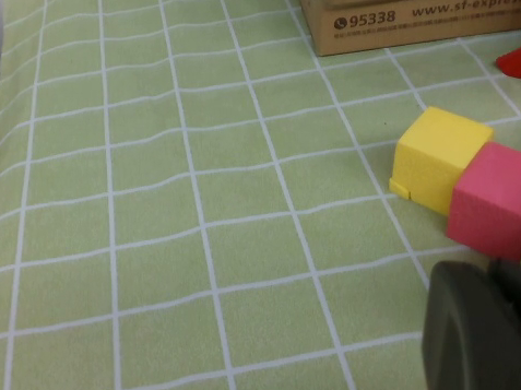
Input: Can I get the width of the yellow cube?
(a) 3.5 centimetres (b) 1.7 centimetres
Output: a
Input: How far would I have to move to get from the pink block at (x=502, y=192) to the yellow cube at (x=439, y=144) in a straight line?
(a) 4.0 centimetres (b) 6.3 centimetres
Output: a
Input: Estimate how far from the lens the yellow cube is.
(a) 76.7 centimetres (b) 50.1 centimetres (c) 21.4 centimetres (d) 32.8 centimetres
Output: d
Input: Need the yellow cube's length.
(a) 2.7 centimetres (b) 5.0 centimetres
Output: b
